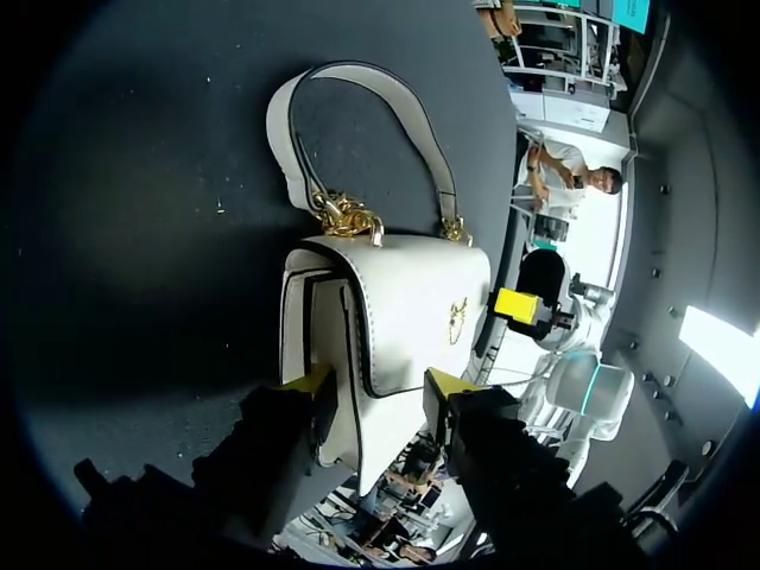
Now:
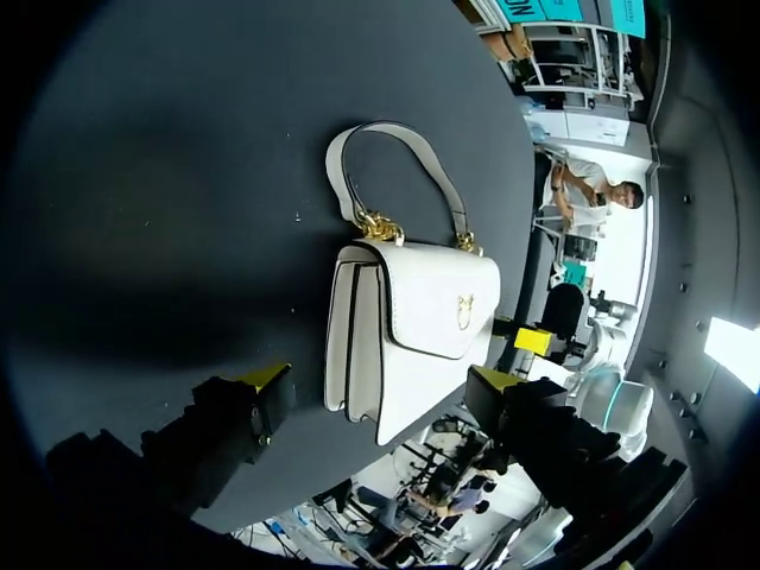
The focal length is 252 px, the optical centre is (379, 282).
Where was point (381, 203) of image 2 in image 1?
[349, 179]
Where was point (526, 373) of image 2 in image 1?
[496, 350]
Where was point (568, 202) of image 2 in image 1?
[543, 183]
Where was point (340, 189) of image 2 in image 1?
[286, 160]
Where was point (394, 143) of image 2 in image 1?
[367, 96]
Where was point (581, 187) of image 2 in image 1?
[558, 168]
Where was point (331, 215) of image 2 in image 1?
[274, 200]
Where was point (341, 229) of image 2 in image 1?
[291, 220]
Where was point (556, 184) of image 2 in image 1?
[532, 164]
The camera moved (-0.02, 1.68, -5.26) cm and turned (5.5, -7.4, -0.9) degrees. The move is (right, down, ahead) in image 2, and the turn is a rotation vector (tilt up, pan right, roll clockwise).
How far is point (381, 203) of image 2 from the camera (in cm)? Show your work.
Same point in image 1: (349, 179)
Lens distortion: small
With the camera's turn undone = (349, 179) rotated by (-5.5, 7.4, 0.9) degrees = (384, 207)
Shift in y = 207 - 203 = 4 px, too small to triangulate
Depth: about 18.5 cm
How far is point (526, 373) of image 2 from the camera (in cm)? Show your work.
Same point in image 1: (496, 350)
Lens distortion: too large to triangulate
Depth: about 413.5 cm
